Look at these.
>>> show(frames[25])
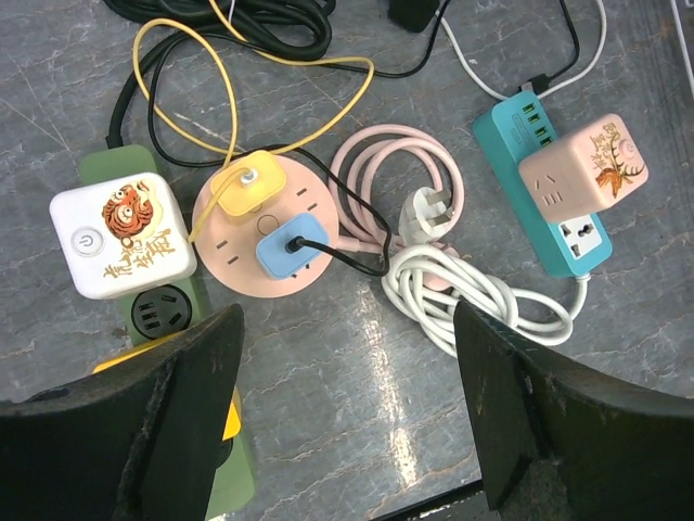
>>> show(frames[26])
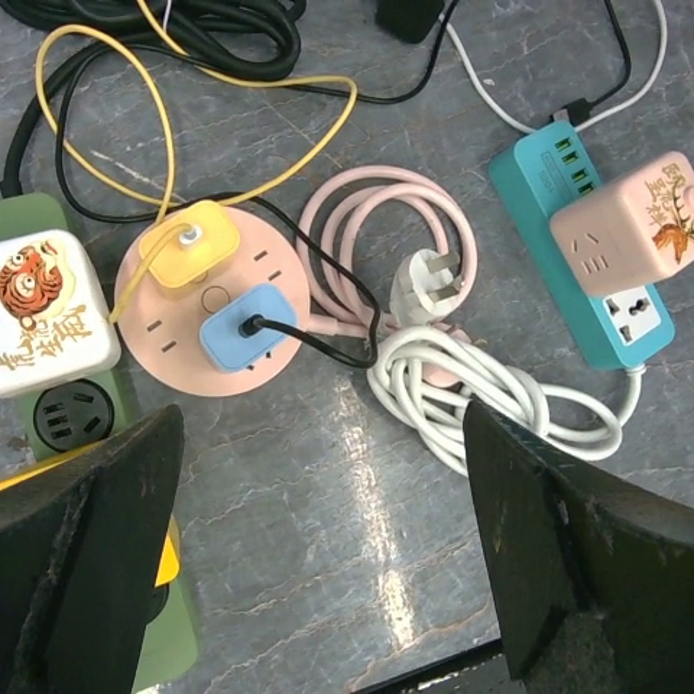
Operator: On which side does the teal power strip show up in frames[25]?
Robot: right
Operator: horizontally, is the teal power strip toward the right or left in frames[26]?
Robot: right
